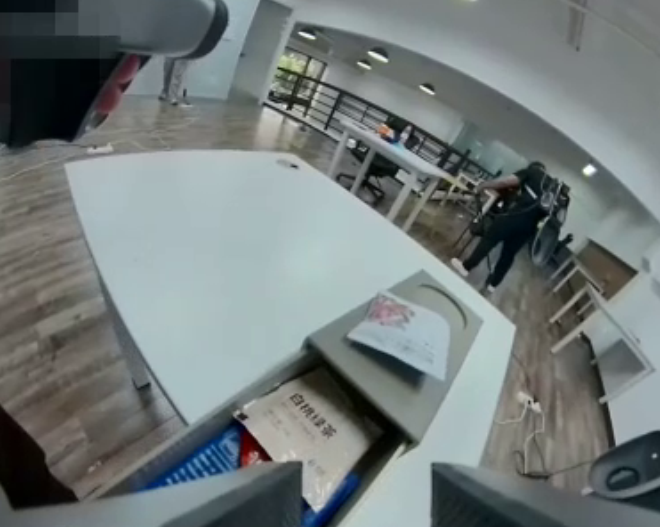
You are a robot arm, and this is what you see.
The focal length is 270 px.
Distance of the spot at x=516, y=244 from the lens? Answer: The spot at x=516, y=244 sits about 94.7 in away.
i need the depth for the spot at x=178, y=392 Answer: The spot at x=178, y=392 sits about 7.4 in away.
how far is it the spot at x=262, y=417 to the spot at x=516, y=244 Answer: Looks like 117.3 in.
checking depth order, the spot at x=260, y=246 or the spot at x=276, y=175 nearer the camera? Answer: That would be the spot at x=260, y=246.
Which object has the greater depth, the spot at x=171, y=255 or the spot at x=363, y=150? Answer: The spot at x=363, y=150, it's more distant.
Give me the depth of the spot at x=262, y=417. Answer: Roughly 6.6 in.
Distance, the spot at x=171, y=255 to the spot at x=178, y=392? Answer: It comes to 7.2 in.
